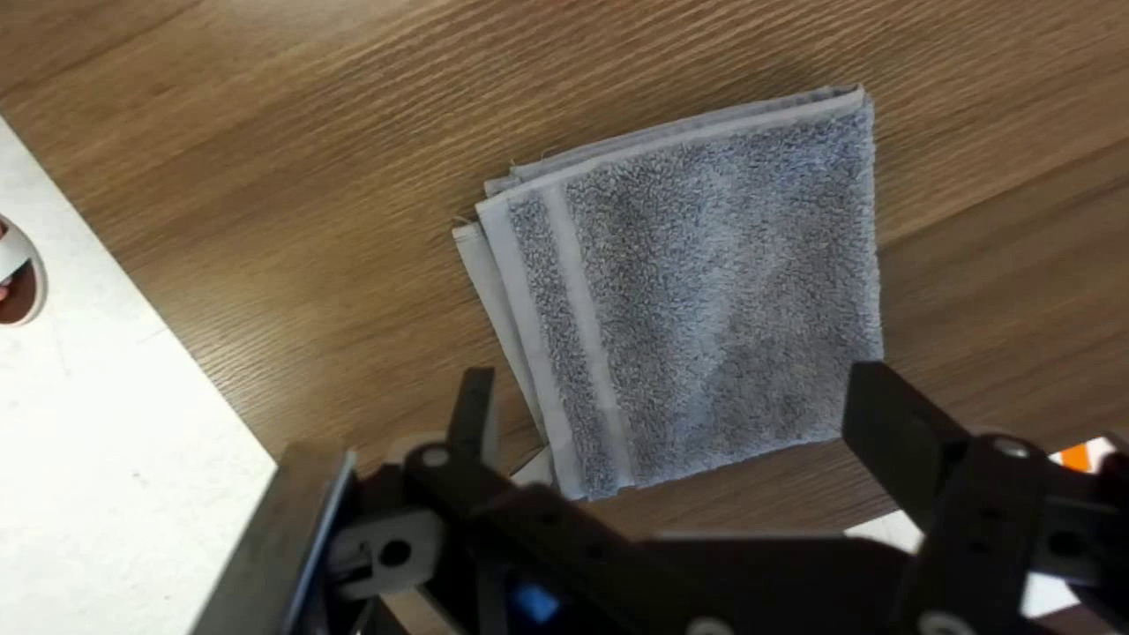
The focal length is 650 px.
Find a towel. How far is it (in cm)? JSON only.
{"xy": [672, 241], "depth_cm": 27.1}
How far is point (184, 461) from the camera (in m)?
1.204
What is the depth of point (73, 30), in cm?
26.8
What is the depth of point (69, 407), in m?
1.153
